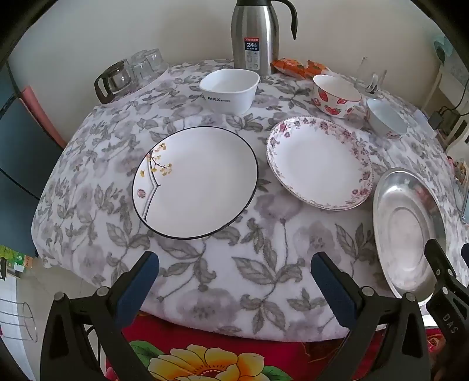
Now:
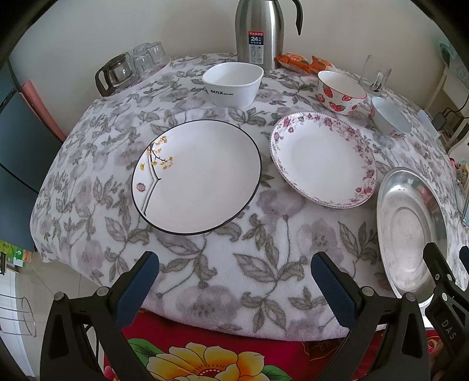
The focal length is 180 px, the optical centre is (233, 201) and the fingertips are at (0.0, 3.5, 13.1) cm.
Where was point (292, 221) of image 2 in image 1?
[290, 224]
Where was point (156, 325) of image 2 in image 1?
[158, 328]
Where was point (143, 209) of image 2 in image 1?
[144, 214]
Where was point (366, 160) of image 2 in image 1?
[362, 162]
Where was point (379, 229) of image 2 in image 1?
[376, 230]
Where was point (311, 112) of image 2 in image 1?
[307, 116]
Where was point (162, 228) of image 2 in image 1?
[162, 233]
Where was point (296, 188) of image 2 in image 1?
[292, 191]
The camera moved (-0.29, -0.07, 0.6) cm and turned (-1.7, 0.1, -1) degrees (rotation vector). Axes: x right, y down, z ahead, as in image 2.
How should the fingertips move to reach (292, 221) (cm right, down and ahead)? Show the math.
Match in image 1: (290, 224)
Lens distortion: small
With the camera's turn undone = (290, 224) rotated by (1.7, -0.1, 1) degrees = (289, 220)
Parallax in x = 289 − 292 = -3 px, too small to triangulate
Depth by eye ≈ 22.0 cm
Right of the camera ≈ 7.5 cm
Down from the camera ≈ 2.5 cm
Offset = (right, down, depth) − fingertips = (7.5, 2.5, 22.0) − (0.0, 3.5, 13.1) = (7.5, -1.0, 8.9) cm
Between the fingers? no
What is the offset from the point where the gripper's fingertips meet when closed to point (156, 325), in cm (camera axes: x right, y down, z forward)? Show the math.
Match in image 1: (158, 328)
Lens distortion: too large to triangulate
Depth by eye ≈ 16.5 cm
Right of the camera ≈ -9.3 cm
Down from the camera ≈ 15.0 cm
Offset = (right, down, depth) − fingertips = (-9.3, 15.0, 16.5) − (0.0, 3.5, 13.1) = (-9.3, 11.5, 3.4) cm
Between the fingers? no
